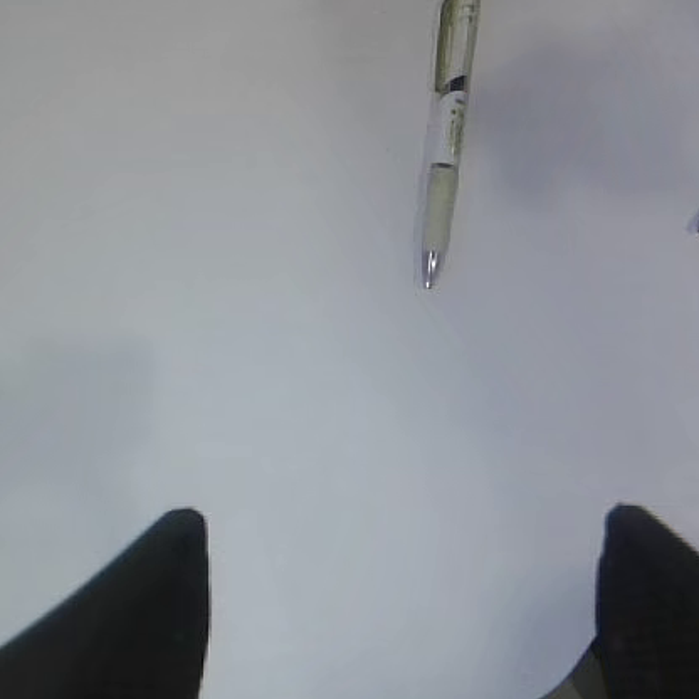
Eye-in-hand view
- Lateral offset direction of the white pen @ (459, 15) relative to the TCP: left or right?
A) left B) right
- B
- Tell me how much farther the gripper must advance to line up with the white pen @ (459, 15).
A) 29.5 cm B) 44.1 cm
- A
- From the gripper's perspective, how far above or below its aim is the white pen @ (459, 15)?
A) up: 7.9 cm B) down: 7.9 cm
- A
